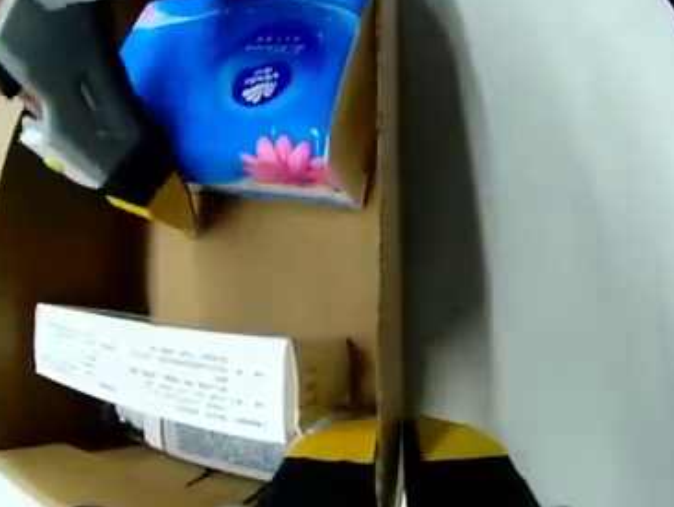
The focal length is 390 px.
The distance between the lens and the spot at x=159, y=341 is 0.104 metres.
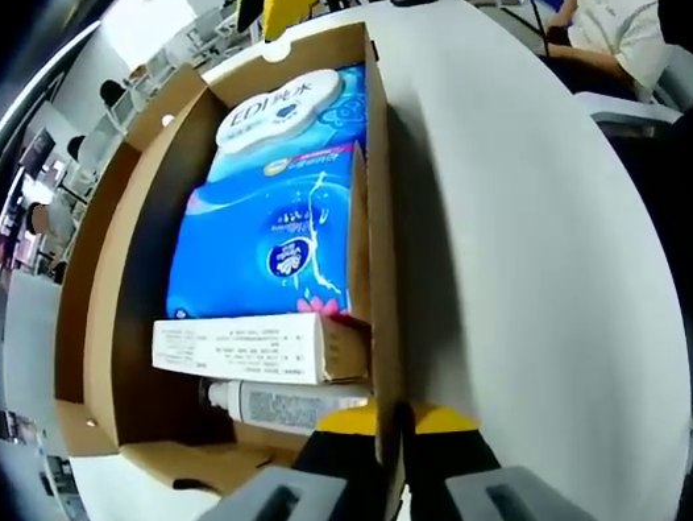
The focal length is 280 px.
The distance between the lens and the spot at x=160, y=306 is 0.156 metres.
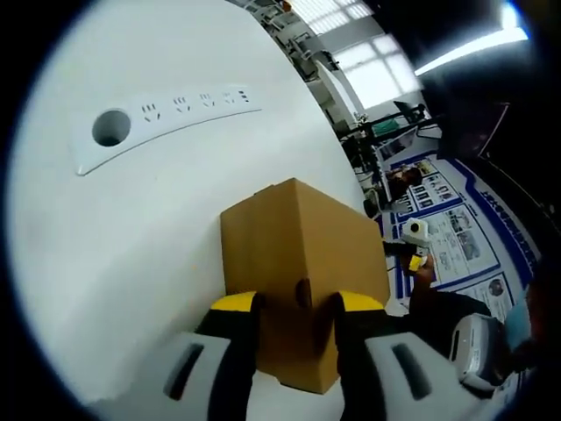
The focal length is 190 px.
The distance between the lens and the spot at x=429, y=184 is 2.716 metres.
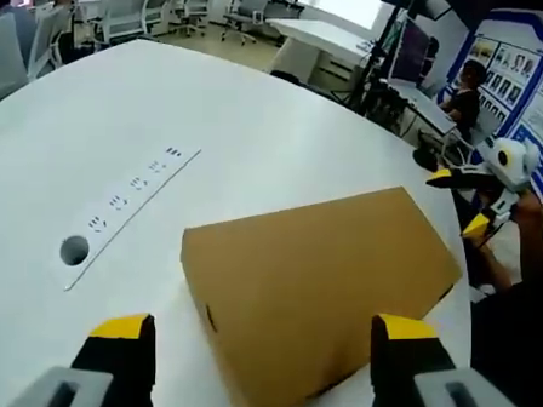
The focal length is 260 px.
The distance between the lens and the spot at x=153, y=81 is 0.510 metres.
